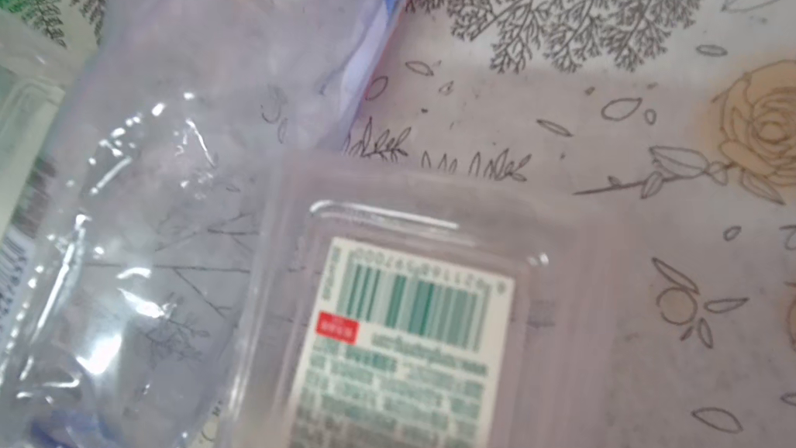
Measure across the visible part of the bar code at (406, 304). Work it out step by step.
Real span ≈ 2.0 cm
Opposite edges: (340, 289), (484, 322)
Span in pixels = √((484 − 340)² + (322 − 289)²) = 148 px
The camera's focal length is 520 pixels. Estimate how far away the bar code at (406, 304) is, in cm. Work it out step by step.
Distance = focal length × real span ÷ span in pixels = 520 × 2.0 ÷ 148 = 7.0 cm
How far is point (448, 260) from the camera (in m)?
0.07
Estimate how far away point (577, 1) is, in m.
0.13
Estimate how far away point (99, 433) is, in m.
0.10
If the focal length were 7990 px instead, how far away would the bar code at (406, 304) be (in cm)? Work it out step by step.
Distance = focal length × real span ÷ span in pixels = 7990 × 2.0 ÷ 148 = 108.0 cm
